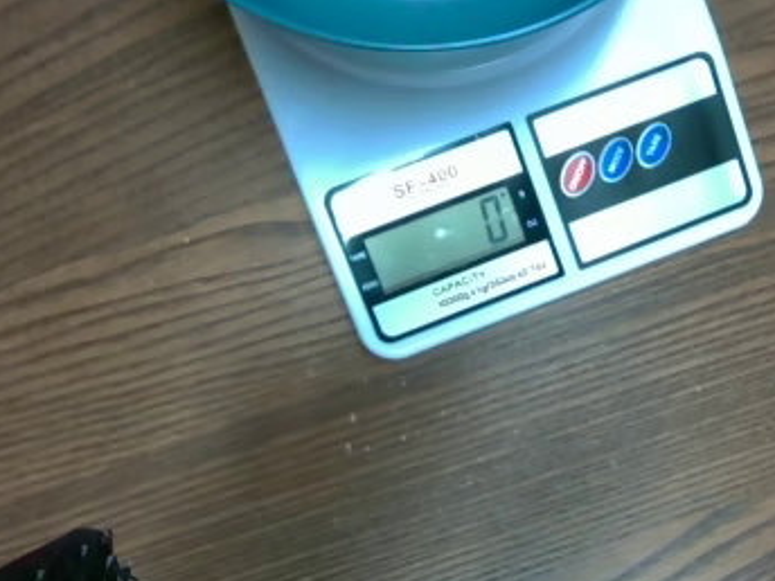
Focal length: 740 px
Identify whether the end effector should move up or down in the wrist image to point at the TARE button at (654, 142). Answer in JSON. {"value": "up"}
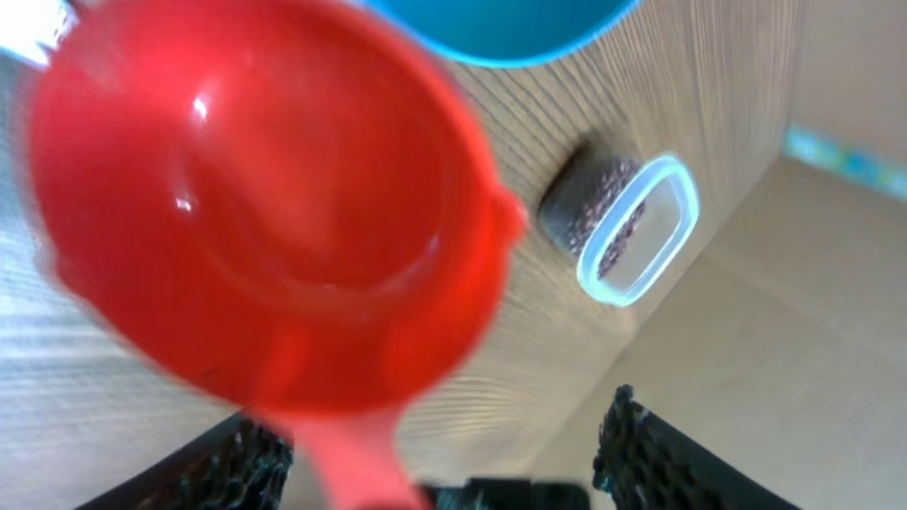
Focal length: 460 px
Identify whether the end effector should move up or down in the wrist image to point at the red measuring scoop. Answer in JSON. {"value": "up"}
